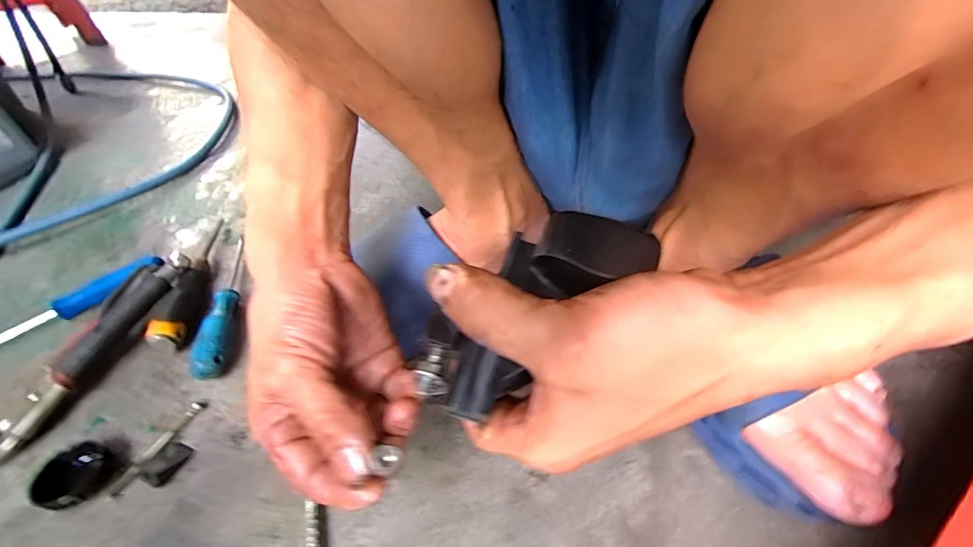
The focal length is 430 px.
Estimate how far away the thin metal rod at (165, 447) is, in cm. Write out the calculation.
Edge pixels: (110, 498), (208, 400)
Actual span ≈ 10.6 cm
Apparent span = √((208 − 110)² + (498 − 400)²) = 139 px
Distance = focal length × actual span / apparent span = 430 × 10.6 / 139 = 32.8 cm
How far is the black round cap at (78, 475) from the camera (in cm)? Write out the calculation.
Edge pixels: (40, 507), (123, 441)
Actual span ≈ 7.8 cm
Apparent span = √((123 − 40)² + (507 − 441)²) = 106 px
Distance = focal length × actual span / apparent span = 430 × 7.8 / 106 = 31.6 cm
